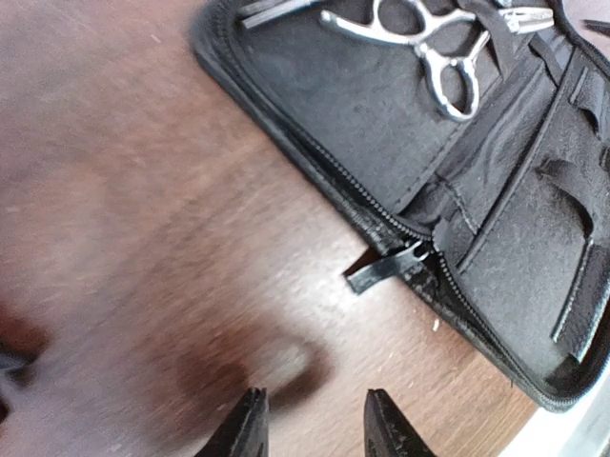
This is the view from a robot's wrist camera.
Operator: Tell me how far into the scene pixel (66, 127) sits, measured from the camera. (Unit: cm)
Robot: 7 centimetres
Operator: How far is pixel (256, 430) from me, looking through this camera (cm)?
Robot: 8 centimetres
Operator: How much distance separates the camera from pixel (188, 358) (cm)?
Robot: 9 centimetres
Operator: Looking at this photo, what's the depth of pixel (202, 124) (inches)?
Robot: 3 inches
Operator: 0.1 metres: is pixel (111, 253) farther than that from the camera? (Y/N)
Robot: N
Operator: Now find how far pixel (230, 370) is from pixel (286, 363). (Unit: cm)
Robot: 2 centimetres
